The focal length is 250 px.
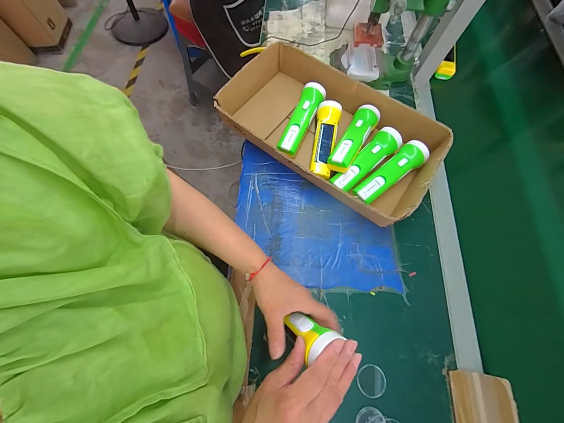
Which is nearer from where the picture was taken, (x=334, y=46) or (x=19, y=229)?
(x=19, y=229)

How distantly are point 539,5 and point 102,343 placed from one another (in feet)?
4.816

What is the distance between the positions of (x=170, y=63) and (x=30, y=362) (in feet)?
6.242

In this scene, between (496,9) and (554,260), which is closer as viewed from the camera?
(554,260)

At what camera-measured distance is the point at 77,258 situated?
15.9 cm

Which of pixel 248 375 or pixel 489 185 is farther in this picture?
pixel 489 185

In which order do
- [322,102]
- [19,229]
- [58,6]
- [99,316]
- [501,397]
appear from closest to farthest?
[19,229]
[99,316]
[501,397]
[322,102]
[58,6]

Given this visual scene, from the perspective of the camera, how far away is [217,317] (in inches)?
10.81

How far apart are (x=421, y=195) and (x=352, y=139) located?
165mm

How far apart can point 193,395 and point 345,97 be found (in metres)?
0.587

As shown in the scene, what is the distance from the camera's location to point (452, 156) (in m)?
1.137

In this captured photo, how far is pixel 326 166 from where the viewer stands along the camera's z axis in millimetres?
496

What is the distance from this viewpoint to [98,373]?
0.168 m

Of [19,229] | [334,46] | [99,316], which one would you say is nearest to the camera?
[19,229]

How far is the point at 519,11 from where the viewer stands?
3.593ft

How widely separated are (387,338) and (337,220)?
0.225 m

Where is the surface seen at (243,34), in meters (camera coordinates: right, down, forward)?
(-0.158, -0.730, 1.027)

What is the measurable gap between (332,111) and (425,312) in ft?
1.413

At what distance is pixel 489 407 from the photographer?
1.260 feet

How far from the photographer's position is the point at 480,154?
104.1 centimetres

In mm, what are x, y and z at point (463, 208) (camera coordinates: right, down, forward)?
(793, -11, 1086)

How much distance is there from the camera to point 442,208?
1.792 ft

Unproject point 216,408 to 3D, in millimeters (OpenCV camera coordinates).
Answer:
(-65, 195, 246)
